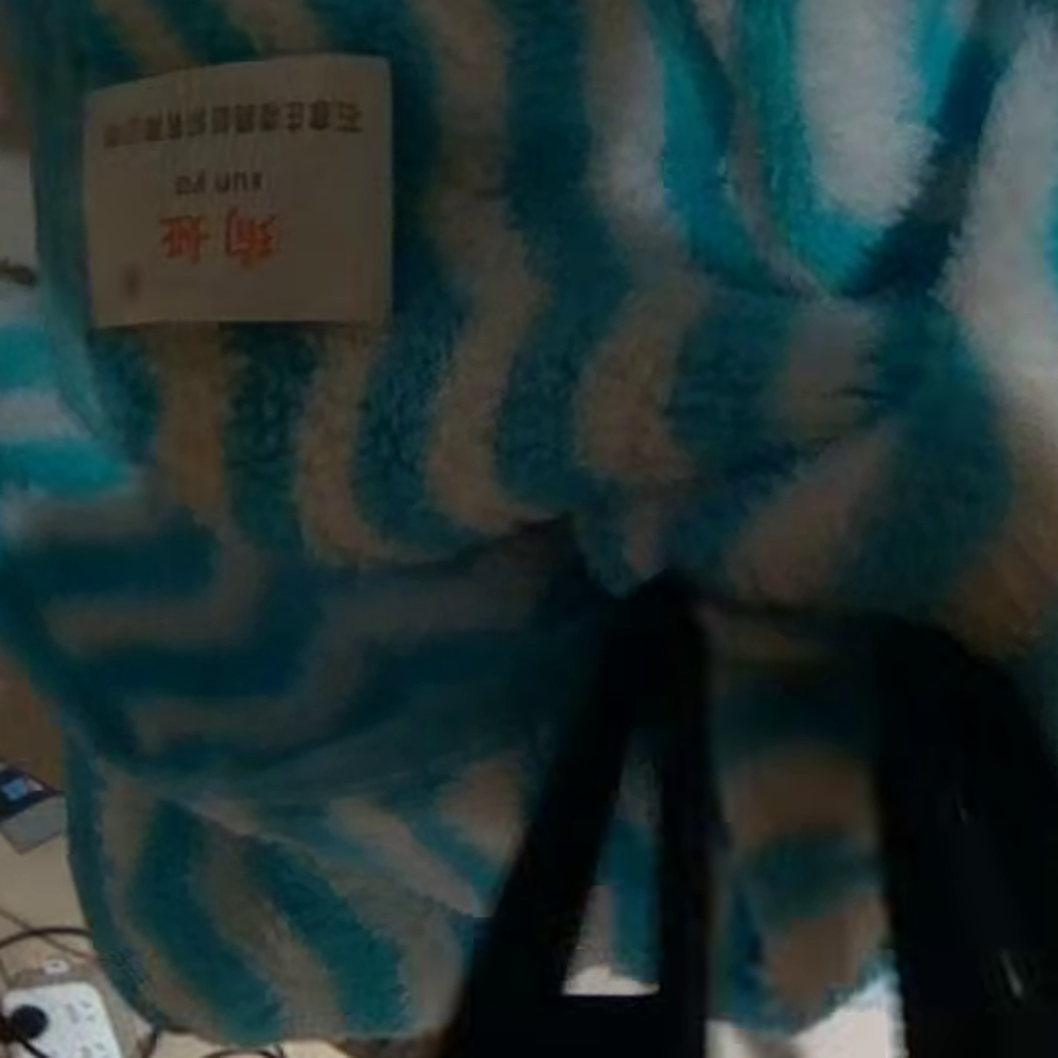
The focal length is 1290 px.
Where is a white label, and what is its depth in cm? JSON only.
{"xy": [236, 149], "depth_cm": 14.6}
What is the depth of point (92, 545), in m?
0.163
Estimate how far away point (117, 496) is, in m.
0.163
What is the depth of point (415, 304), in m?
0.144
